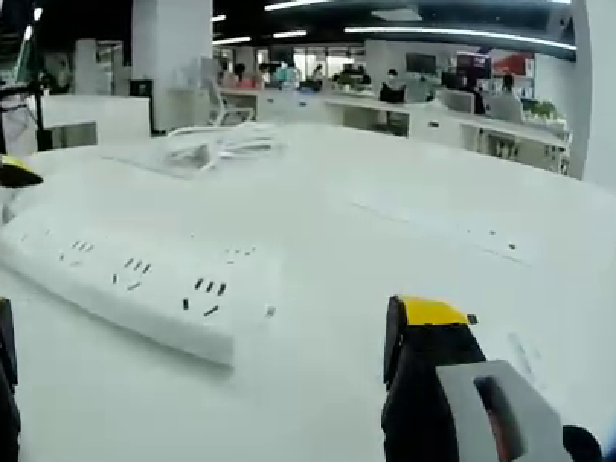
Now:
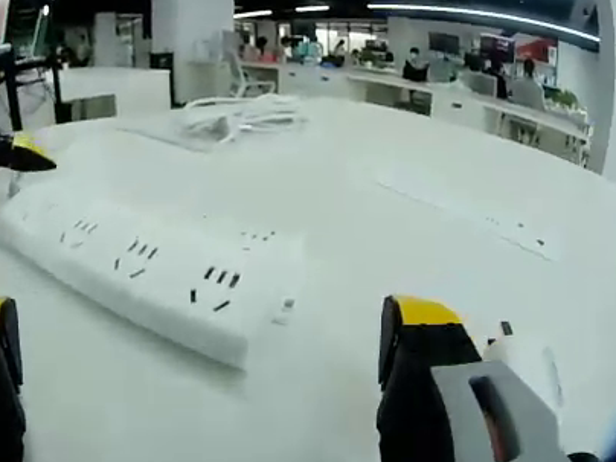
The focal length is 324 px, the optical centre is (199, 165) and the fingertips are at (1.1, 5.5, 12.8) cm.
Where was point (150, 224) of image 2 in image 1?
[141, 244]
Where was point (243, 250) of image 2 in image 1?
[227, 264]
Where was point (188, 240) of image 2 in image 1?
[177, 256]
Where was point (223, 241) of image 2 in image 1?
[209, 257]
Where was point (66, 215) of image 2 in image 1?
[62, 237]
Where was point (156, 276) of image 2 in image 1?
[150, 288]
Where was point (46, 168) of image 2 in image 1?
[34, 183]
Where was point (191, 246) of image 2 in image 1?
[180, 261]
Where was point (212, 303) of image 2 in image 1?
[203, 309]
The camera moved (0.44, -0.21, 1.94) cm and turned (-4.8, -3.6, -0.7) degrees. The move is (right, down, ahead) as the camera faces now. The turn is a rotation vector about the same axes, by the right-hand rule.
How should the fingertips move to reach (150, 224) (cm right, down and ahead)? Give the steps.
In image 1: (141, 244)
Lens distortion: small
Corrected for the turn = (141, 244) rotated by (4.8, 3.6, 0.7) degrees = (162, 215)
Disparity in x = 162 - 150 = 12 px
Pixels from centre = 162 - 199 = -37 px
Depth = (focal length * move right - pixels from centre * move ahead) / disparity = (324 * 0.44 - (-37) * 1.94) / 12 = (142.56 - (-71.78)) / 12 = 214.34 / 12 = 17.9 cm
Right of the camera ≈ -2.8 cm
Down from the camera ≈ 3.4 cm
Offset = (right, down, depth) - fingertips = (-2.8, 3.4, 17.9) - (1.1, 5.5, 12.8) = (-3.9, -2.1, 5.1) cm
Between the fingers? no
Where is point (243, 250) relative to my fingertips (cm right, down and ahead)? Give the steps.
In image 1: (227, 264)
Lens distortion: small
Corrected for the turn = (227, 264) rotated by (4.8, 3.6, 0.7) degrees = (246, 236)
Disparity in y = 236 - 250 = -14 px
Pixels from centre = 236 - 165 = 71 px
Depth = (focal length * move down - pixels from centre * move ahead) / disparity = (324 * (-0.21) - 71 * 1.94) / (-14) = (-68.04 - 137.74) / (-14) = -205.78 / (-14) = 14.7 cm
Right of the camera = (x - centre x) * depth / focal length = (243 - 199) * 14.7 / 324 = 2.0 cm
Down from the camera = (y - centre y) * depth / focal length = (250 - 165) * 14.7 / 324 = 3.9 cm
Offset = (right, down, depth) - fingertips = (2.0, 3.9, 14.7) - (1.1, 5.5, 12.8) = (0.9, -1.6, 1.9) cm
Between the fingers? no
